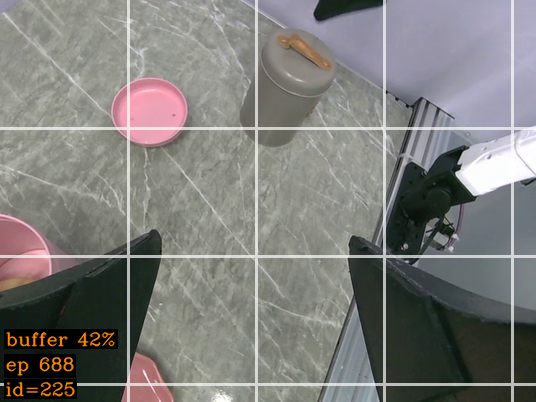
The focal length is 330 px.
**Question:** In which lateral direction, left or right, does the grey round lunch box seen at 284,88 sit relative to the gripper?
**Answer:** right

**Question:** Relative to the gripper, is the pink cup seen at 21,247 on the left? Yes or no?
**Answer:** Yes

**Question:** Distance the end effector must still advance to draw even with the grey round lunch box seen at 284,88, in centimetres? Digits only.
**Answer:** 31.9

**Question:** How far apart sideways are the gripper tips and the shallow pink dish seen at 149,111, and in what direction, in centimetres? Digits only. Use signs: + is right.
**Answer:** -18.5

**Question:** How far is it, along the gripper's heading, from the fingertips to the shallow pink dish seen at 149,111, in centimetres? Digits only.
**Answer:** 35.8

